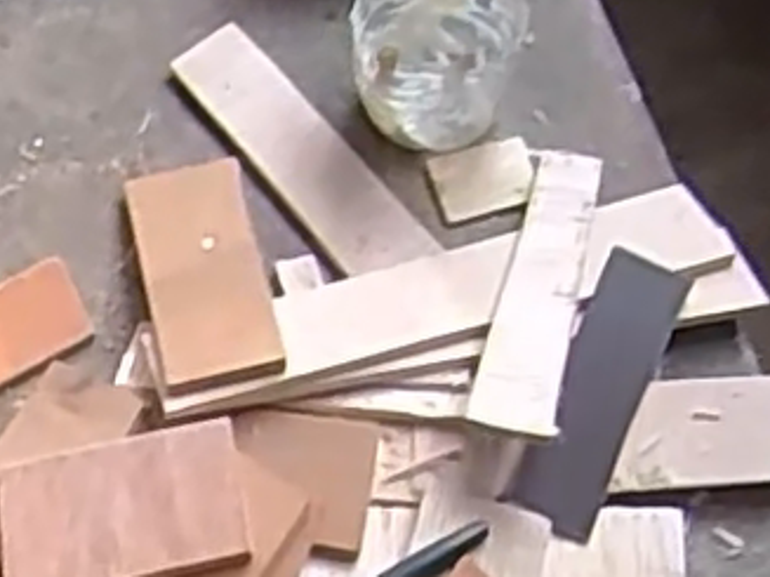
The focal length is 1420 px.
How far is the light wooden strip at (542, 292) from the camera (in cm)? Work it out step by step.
Edge pixels: (558, 150), (509, 432)
Actual size ≈ 10.4 cm
Size in pixels = √((558 - 509)² + (432 - 150)²) = 286 px
Depth = focal length × actual size / size in pixels = 1420 × 10.4 / 286 = 51.6 cm
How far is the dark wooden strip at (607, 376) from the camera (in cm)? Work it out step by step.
Edge pixels: (658, 263), (543, 517)
Actual size ≈ 9.8 cm
Size in pixels = √((658 - 543)² + (517 - 263)²) = 279 px
Depth = focal length × actual size / size in pixels = 1420 × 9.8 / 279 = 49.9 cm
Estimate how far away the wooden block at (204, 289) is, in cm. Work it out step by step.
Edge pixels: (181, 167), (228, 381)
Actual size ≈ 8.2 cm
Size in pixels = √((228 - 181)² + (381 - 167)²) = 219 px
Depth = focal length × actual size / size in pixels = 1420 × 8.2 / 219 = 53.2 cm
